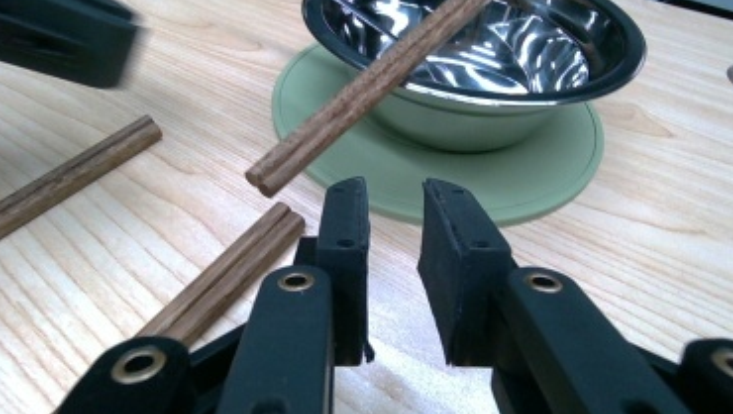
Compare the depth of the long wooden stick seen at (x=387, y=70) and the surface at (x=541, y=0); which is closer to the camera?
The long wooden stick seen at (x=387, y=70)

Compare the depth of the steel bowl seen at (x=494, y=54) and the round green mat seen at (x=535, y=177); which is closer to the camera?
The round green mat

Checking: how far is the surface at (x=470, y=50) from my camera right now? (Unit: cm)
21.8 cm

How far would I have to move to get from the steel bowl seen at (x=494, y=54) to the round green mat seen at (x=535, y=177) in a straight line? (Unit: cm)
7.2 cm

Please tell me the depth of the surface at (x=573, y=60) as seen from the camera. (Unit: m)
0.190 m

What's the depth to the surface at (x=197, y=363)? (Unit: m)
0.062 m

